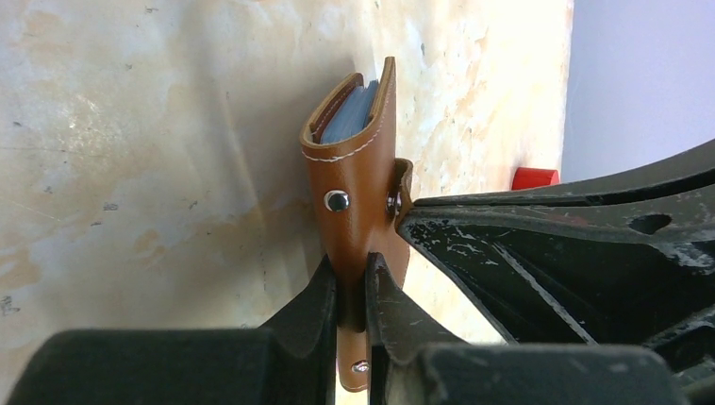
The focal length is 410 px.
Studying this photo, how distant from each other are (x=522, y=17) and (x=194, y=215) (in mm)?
318

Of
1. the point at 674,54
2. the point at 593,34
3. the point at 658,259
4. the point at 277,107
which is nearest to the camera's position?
the point at 658,259

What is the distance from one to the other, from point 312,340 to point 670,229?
93 millimetres

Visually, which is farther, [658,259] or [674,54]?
[674,54]

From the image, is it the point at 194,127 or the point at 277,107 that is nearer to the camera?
the point at 194,127

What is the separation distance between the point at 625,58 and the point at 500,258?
0.504 metres

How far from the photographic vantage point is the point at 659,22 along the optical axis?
1.563 feet

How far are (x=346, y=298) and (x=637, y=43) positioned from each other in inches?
21.64

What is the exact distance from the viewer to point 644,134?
20.69 inches

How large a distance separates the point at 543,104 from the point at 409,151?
0.280 meters

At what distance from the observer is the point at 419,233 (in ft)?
0.503

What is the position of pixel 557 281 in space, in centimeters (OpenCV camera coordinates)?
(6.6, 2.6, 13.3)

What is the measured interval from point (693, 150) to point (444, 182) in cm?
13.7

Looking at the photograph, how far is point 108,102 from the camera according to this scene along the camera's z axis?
3.75 inches

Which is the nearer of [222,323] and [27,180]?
[27,180]

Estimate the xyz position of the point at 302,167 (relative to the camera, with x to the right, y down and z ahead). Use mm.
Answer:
(-20, -13, 151)

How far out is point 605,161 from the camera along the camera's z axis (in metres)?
0.564

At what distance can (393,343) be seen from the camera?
7.2 cm

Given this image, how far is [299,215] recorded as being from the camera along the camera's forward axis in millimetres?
153

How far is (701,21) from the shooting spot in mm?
457

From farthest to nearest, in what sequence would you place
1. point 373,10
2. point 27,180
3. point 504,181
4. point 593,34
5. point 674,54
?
point 593,34 → point 674,54 → point 504,181 → point 373,10 → point 27,180

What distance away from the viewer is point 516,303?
14.5 cm

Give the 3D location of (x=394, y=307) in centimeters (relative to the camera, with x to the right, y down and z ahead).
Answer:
(0.9, 2.4, 9.4)
